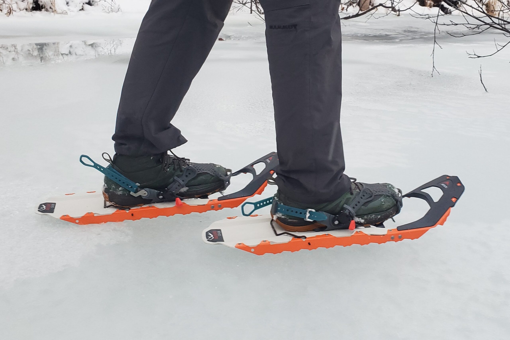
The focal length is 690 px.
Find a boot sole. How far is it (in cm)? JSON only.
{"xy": [140, 200], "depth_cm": 168.1}
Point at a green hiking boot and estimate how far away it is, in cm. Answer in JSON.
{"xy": [163, 178], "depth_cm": 168.4}
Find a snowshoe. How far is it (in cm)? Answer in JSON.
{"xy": [326, 223], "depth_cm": 154.5}
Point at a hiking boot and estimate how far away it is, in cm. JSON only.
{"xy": [363, 214], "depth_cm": 157.3}
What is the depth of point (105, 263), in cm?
148.6
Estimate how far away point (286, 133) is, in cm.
144.1
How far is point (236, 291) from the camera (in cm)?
140.2
